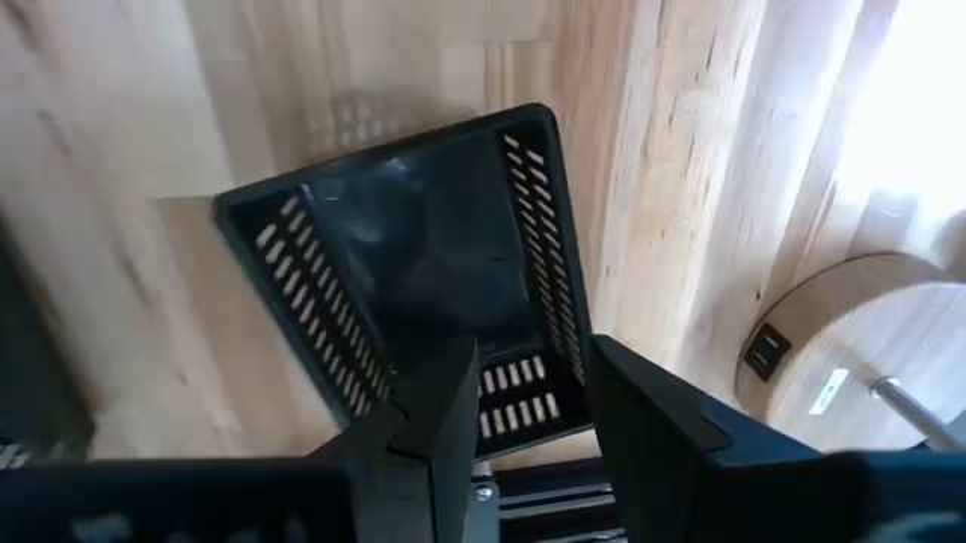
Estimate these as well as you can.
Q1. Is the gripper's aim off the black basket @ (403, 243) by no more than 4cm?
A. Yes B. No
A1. B

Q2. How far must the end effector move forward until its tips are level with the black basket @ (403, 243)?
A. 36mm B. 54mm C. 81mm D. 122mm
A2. D

